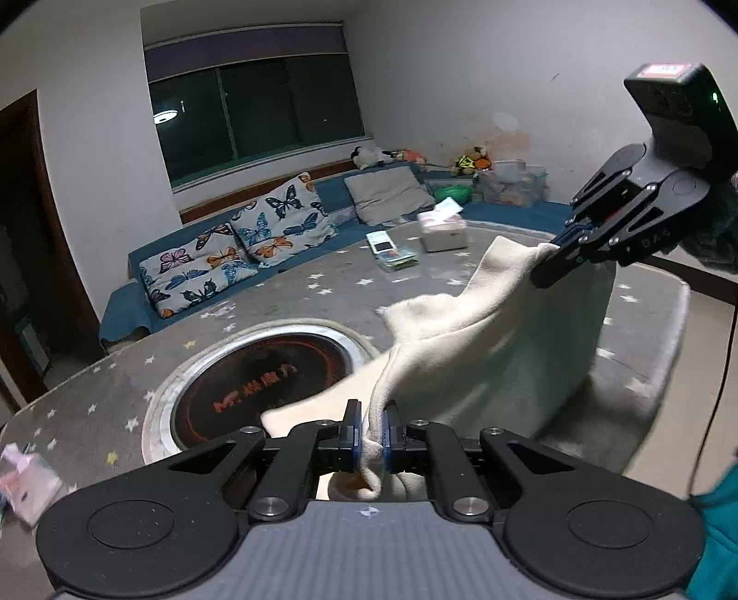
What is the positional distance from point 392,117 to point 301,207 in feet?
5.058

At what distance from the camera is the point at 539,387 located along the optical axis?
0.236m

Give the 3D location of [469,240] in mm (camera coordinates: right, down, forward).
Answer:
(205, -175, 685)

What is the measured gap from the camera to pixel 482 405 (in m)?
0.204

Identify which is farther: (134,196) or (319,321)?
(134,196)

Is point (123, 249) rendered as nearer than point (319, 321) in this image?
No

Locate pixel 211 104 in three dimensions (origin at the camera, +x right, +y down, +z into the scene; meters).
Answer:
(-1.360, -1.866, 2.246)

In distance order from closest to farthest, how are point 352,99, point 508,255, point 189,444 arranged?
point 508,255, point 189,444, point 352,99

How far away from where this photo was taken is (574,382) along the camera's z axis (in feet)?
0.872

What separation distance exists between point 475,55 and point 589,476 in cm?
279.1

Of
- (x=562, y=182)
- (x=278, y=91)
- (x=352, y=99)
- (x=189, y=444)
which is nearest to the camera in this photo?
(x=189, y=444)

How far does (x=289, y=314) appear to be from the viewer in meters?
0.540

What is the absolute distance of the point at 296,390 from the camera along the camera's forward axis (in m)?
0.376

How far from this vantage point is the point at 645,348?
29.7 centimetres

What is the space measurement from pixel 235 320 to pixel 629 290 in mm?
643

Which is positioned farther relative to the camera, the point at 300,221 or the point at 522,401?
the point at 300,221

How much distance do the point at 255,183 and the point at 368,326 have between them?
249.5 cm

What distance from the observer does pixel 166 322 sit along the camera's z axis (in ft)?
4.858

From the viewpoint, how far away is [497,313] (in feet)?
0.635

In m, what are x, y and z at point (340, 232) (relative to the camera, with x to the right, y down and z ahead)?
(-0.214, -0.628, 2.291)

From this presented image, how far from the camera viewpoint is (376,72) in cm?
264.4

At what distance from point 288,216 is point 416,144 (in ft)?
4.896

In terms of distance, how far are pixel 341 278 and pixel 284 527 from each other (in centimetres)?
59.2
